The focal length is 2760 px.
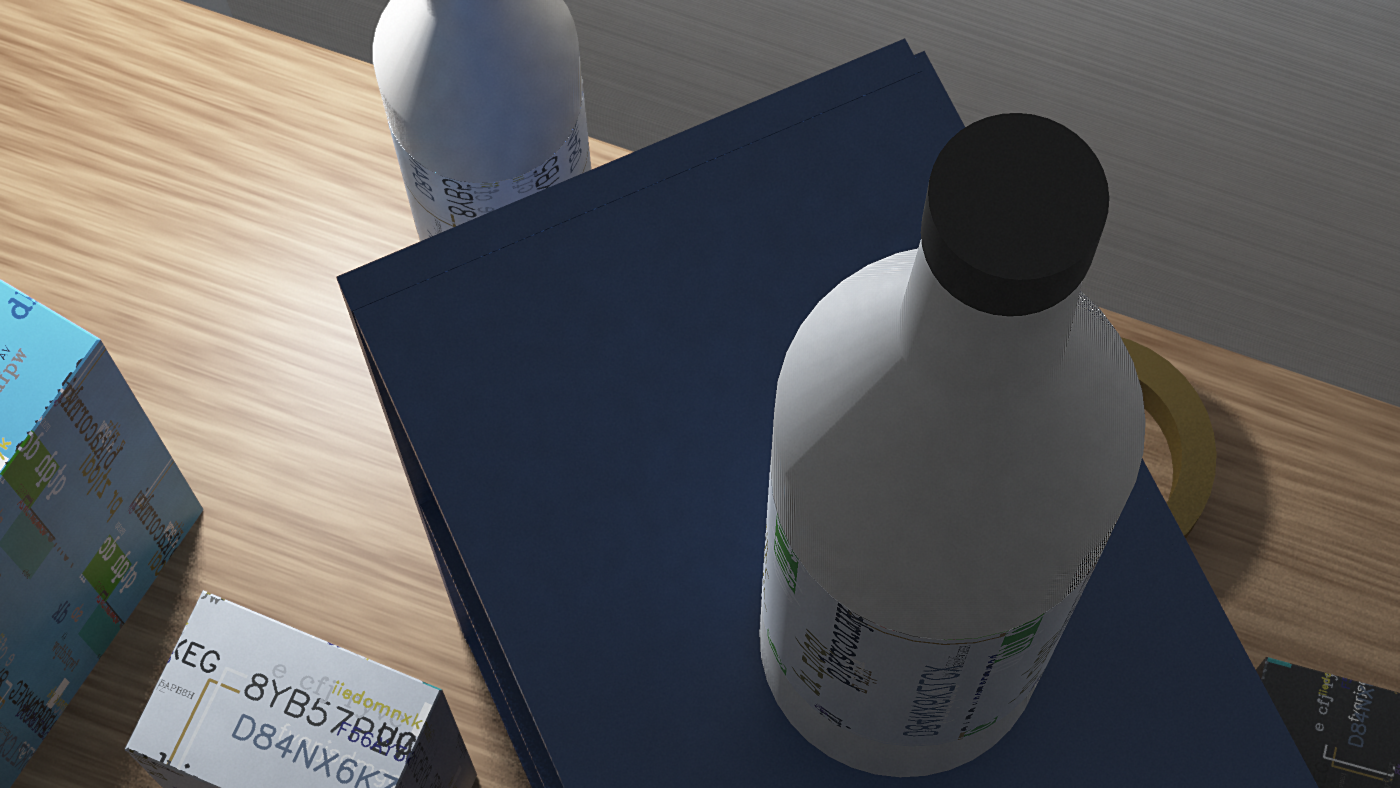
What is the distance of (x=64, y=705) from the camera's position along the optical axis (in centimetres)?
112.7

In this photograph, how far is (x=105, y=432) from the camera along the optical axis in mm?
1012

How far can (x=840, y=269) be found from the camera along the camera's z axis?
2.548 feet

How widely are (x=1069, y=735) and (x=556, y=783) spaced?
0.785 ft

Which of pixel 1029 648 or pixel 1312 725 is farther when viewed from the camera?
pixel 1312 725

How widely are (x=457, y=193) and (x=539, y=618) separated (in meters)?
0.344

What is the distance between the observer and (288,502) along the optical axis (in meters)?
1.159

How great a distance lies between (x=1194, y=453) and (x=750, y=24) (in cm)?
48.2

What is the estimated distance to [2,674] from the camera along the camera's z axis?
104.5 cm

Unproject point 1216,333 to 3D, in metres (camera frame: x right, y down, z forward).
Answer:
(0.316, -0.037, 1.689)

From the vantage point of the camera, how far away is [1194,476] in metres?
1.136

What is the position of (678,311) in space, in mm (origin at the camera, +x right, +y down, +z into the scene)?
(-6, -23, 773)

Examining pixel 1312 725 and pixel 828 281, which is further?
pixel 1312 725

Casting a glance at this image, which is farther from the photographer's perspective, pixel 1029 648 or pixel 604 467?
pixel 604 467

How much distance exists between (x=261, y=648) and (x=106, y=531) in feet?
0.392

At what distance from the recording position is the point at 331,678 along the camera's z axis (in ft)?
3.202

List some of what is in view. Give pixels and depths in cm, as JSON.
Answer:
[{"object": "bottle", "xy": [948, 461], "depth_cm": 52.5}]

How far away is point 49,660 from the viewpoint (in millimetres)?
1084
